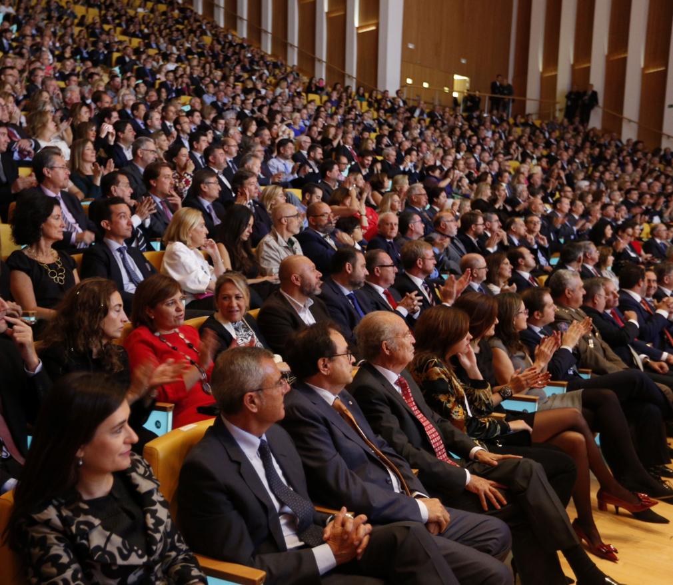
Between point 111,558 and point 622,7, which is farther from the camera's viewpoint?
point 622,7

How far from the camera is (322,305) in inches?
135

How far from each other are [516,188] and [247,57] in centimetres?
683

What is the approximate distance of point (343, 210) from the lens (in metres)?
5.14

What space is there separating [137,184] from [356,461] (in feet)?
10.0

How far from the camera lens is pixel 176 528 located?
5.01 feet

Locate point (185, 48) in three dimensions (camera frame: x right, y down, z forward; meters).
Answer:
(-2.38, -3.85, 11.86)

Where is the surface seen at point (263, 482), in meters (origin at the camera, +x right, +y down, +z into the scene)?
(-0.17, 0.44, 1.74)

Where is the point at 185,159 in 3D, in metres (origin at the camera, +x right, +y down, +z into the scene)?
(-1.05, -0.93, 5.25)

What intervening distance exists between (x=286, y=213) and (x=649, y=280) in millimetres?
2451

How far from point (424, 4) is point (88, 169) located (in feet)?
38.8

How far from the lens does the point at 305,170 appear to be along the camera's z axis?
271 inches

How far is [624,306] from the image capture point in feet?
15.2

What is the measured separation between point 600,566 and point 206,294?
2015mm

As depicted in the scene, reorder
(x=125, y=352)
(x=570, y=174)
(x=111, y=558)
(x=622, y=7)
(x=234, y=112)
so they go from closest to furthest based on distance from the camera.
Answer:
(x=111, y=558) < (x=125, y=352) < (x=234, y=112) < (x=570, y=174) < (x=622, y=7)

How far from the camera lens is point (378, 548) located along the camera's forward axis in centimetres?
175

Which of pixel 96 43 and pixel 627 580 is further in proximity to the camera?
pixel 96 43

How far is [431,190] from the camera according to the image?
6652 millimetres

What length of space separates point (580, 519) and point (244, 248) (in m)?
2.22

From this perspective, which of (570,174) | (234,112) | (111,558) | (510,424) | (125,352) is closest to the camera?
(111,558)

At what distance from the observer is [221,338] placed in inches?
105

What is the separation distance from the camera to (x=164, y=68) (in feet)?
30.9
